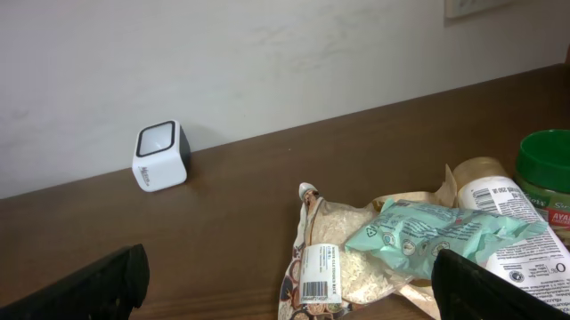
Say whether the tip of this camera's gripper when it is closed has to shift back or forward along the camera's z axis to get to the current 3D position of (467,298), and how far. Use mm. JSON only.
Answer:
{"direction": "back", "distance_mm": 18}

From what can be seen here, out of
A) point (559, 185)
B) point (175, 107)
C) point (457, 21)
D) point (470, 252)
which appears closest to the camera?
point (470, 252)

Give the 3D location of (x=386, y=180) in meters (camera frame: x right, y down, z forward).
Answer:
(0.139, 0.030, 0.387)

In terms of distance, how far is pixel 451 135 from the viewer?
0.439 metres

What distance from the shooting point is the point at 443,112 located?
0.510 m

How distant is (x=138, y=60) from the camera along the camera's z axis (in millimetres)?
550

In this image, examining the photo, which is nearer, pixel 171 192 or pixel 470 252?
pixel 470 252

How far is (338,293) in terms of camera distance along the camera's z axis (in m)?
0.237

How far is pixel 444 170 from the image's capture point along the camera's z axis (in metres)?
0.375

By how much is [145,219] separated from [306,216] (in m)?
0.291

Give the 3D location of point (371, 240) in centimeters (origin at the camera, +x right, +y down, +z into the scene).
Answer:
(7.6, 6.9, 24.4)

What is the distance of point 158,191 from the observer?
0.526 meters

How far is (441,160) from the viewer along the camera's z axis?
39.4 cm

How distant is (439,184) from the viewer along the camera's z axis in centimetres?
35.6

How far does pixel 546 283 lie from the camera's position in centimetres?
19.7

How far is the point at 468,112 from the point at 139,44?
602 mm

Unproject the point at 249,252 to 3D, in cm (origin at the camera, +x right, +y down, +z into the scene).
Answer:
(-3.8, 11.0, 33.8)

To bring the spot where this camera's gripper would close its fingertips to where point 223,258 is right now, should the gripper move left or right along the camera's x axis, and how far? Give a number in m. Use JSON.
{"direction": "left", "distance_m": 0.070}

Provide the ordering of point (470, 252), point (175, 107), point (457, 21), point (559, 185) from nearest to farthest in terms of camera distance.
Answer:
point (470, 252) → point (559, 185) → point (457, 21) → point (175, 107)

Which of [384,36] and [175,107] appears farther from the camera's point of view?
[175,107]

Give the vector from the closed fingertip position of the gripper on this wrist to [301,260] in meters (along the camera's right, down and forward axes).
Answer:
(0.018, 0.061, 0.176)

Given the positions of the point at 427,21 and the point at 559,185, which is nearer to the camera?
the point at 559,185

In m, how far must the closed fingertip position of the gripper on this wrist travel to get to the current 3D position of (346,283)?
0.172

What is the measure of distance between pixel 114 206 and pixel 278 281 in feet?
1.231

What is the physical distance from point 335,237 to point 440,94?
452 millimetres

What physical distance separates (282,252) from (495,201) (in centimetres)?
21.0

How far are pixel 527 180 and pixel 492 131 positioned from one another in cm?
21.1
